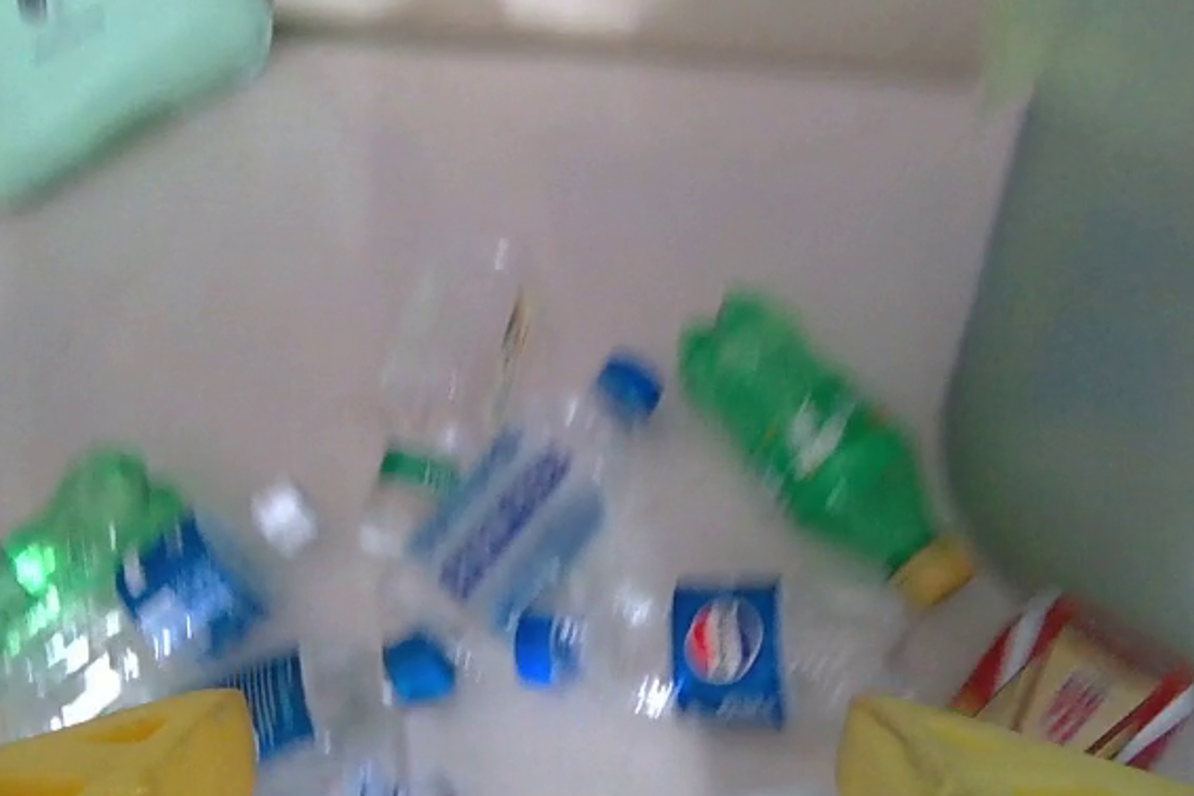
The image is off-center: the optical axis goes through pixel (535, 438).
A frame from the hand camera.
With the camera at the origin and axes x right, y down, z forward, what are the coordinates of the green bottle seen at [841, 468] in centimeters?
(12.4, 1.2, 33.4)
